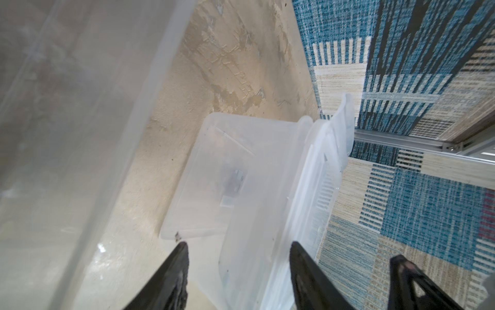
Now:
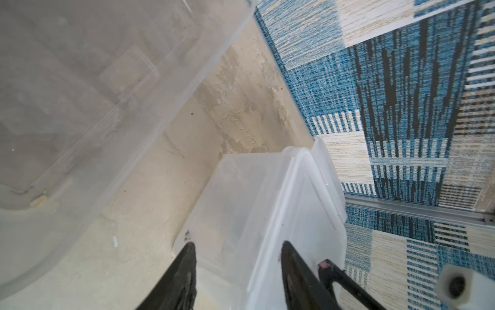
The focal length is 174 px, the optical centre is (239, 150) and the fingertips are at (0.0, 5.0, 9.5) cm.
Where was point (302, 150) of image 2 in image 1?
[322, 129]
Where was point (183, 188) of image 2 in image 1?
[171, 168]
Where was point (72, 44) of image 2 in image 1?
out of view
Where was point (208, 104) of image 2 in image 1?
[191, 43]
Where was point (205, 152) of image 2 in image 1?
[193, 117]
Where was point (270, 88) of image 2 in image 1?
[271, 5]
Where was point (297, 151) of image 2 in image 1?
[316, 130]
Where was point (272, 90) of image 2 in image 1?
[275, 9]
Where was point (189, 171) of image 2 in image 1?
[175, 145]
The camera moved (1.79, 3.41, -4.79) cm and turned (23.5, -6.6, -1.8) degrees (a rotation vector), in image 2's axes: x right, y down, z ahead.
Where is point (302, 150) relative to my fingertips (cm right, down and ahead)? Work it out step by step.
Match in image 1: (322, 129)
Lens distortion: small
Without the rotation = (322, 129) rotated by (-23.5, 6.6, 1.8) degrees = (352, 206)
Parallax in y = 206 - 150 = 56 px
Pixels from centre = 206 - 150 = 56 px
Depth = (focal length * move down - pixels from centre * move ahead) / parallax = (174 * 3.41 - 56 * (-4.79)) / 56 = (593.34 - (-268.24)) / 56 = 861.58 / 56 = 15.4 cm
Right of the camera = (x - centre x) * depth / focal length = (302 - 239) * 15.4 / 174 = 5.6 cm
Down from the camera = (y - centre y) * depth / focal length = (150 - 150) * 15.4 / 174 = 0.0 cm
From the fingertips = (right, down, depth) - fingertips = (5.6, 0.0, 15.4) - (0.0, 5.0, 9.5) = (5.6, -5.0, 5.9) cm
Between the fingers? no
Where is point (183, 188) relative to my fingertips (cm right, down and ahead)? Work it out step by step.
Match in image 1: (171, 168)
Lens distortion: small
Without the rotation = (171, 168) rotated by (-23.5, 6.6, 1.8) degrees = (184, 243)
Parallax in y = 243 - 188 = 55 px
Pixels from centre = 243 - 150 = 93 px
Depth = (focal length * move down - pixels from centre * move ahead) / parallax = (174 * 3.41 - 93 * (-4.79)) / 55 = (593.34 - (-445.47)) / 55 = 1038.81 / 55 = 18.9 cm
Right of the camera ~ -6.1 cm
Down from the camera ~ 3.9 cm
From the fingertips = (right, down, depth) - fingertips = (-6.1, 3.9, 18.9) - (0.0, 5.0, 9.5) = (-6.1, -1.1, 9.4) cm
Between the fingers? no
